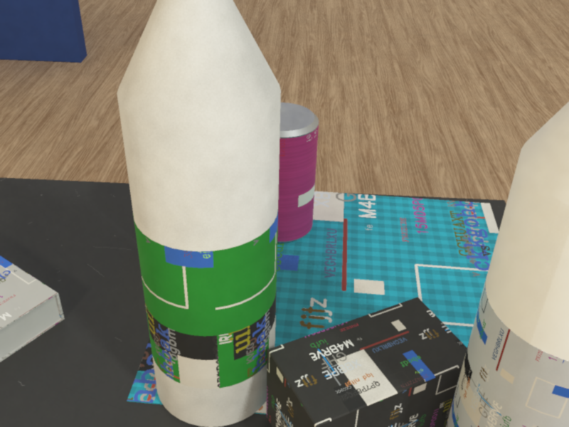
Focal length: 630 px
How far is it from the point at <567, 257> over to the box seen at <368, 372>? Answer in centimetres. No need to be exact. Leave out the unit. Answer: 16
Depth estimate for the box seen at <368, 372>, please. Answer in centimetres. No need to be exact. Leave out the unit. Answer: 39
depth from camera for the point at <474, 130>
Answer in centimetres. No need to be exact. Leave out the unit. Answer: 222
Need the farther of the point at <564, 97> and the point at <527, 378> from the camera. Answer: point at <564, 97>
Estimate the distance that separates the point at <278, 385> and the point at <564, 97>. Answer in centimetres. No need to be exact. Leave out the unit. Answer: 242
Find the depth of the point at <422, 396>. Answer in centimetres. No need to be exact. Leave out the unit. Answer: 40
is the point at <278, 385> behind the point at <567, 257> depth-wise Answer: yes
